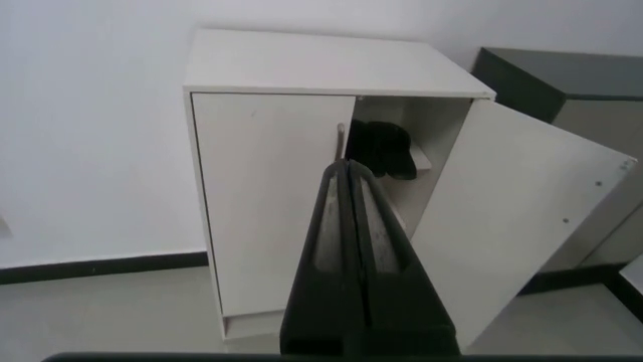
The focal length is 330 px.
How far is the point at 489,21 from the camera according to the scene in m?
0.726

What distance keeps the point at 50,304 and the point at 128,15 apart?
2.641ft

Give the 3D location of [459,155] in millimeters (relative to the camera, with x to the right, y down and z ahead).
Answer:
(258, -54, 598)

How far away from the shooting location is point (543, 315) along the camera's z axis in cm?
106.2

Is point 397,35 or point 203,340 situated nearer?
point 397,35

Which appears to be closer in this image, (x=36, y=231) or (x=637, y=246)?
(x=36, y=231)

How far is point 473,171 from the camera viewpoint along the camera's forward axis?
596 mm

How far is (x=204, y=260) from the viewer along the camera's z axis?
1.016 meters

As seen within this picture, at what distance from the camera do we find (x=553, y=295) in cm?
112.0

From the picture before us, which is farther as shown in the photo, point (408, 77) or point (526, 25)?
point (526, 25)

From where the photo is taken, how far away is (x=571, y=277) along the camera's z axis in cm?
111.1

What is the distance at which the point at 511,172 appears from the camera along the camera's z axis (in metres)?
0.549

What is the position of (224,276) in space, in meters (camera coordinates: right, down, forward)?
(-0.193, 0.187, 0.673)

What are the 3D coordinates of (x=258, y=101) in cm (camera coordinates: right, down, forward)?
(-8.1, -11.4, 44.7)

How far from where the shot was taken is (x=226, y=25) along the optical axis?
24.52 inches

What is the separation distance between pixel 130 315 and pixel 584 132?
1.171m

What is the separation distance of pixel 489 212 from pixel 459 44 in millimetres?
400

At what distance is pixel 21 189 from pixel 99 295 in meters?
0.354

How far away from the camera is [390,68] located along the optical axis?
543 mm

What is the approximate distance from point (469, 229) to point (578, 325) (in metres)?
0.777

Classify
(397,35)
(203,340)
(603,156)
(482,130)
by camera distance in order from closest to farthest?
(603,156)
(482,130)
(397,35)
(203,340)

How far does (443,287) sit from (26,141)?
0.963 m

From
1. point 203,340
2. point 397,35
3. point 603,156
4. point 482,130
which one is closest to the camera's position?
point 603,156
